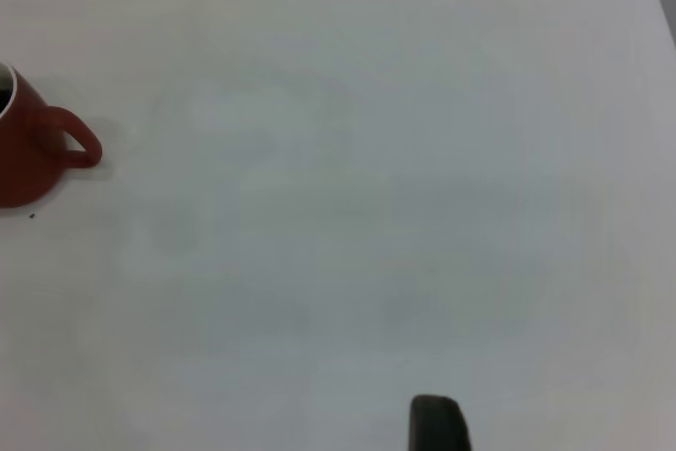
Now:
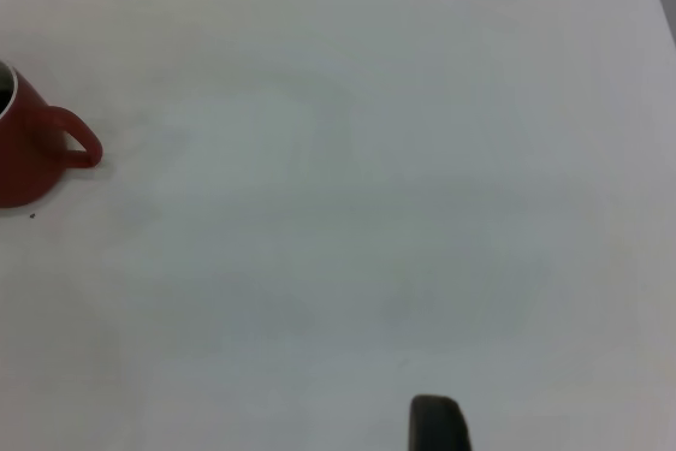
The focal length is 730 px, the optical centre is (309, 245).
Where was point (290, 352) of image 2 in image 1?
[291, 352]
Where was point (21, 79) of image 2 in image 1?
[20, 80]
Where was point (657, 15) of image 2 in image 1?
[657, 13]
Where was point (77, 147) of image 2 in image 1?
[77, 147]
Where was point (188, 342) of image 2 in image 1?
[188, 342]
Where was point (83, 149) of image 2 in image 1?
[83, 149]
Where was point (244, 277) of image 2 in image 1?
[245, 277]
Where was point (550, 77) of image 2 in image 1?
[550, 76]
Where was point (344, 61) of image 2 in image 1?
[344, 61]
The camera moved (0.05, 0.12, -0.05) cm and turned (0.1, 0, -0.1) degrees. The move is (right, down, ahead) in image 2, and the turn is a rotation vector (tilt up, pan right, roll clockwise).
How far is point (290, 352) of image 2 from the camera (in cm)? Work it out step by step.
Match in image 1: (291, 352)
Lens distortion: small
With the camera's turn undone = (291, 352) rotated by (-0.1, 0, 0.1) degrees = (291, 353)
Parallax in x = 291 - 290 = 1 px, too small to triangulate
Estimated depth: about 51.3 cm
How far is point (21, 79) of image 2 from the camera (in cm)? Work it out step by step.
Match in image 1: (20, 80)
Lens distortion: small
With the camera's turn undone = (20, 80) rotated by (-0.1, 0, 0.1) degrees = (20, 81)
Parallax in y = 81 - 79 = 2 px, too small to triangulate
Estimated depth: about 53.2 cm
